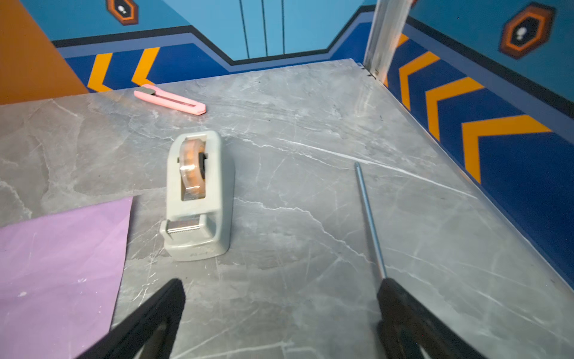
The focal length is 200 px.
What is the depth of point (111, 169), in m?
0.259
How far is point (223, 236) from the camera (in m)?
0.180
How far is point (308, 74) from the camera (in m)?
0.386
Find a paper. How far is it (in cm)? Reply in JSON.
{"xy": [62, 252], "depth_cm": 19.5}
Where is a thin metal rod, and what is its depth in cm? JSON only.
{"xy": [357, 165], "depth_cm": 24.1}
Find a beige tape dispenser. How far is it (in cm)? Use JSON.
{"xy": [196, 226], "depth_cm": 15.8}
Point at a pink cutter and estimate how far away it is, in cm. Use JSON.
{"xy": [148, 92], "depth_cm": 34.4}
